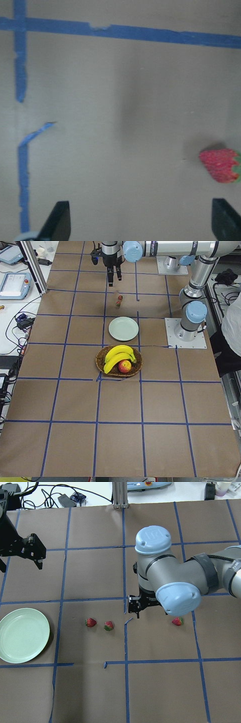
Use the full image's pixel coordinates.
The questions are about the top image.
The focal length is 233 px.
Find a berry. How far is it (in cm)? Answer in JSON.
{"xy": [222, 165], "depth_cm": 19.9}
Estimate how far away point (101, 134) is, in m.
0.213
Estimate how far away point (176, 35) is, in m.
0.189
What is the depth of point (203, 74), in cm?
19.9
